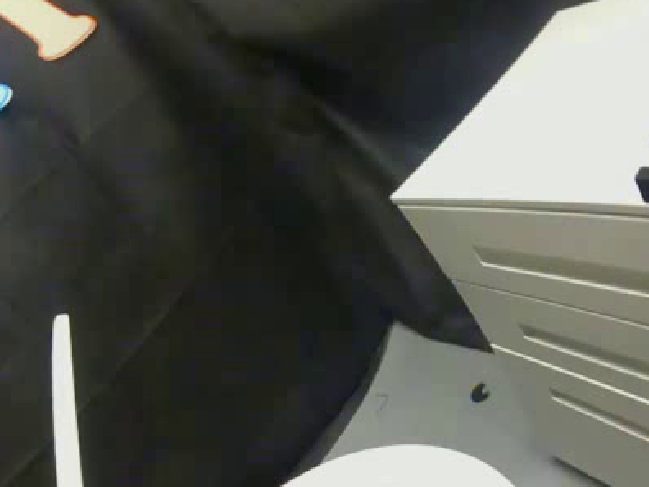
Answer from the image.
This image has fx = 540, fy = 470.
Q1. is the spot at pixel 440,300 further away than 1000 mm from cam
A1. Yes

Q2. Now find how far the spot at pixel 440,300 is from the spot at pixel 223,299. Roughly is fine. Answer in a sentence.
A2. From the spot at pixel 223,299 to the spot at pixel 440,300 it is 620 mm.

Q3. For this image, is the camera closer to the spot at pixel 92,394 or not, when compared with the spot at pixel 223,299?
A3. Yes

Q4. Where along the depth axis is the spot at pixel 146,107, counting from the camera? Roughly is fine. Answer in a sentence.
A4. The spot at pixel 146,107 lies at roughly 1158 mm from the camera.

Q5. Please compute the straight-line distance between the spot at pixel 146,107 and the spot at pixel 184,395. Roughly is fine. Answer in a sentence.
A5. The spot at pixel 184,395 lies at a distance from the spot at pixel 146,107 of about 758 mm.

